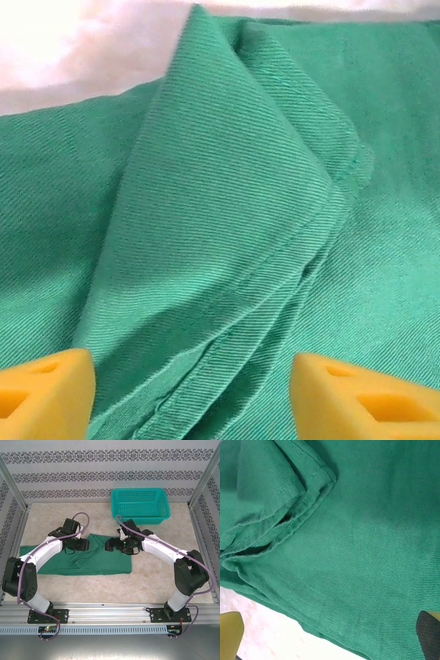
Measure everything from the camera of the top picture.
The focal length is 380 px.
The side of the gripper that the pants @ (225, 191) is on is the right.
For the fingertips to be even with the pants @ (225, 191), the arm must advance 6.8 centimeters.
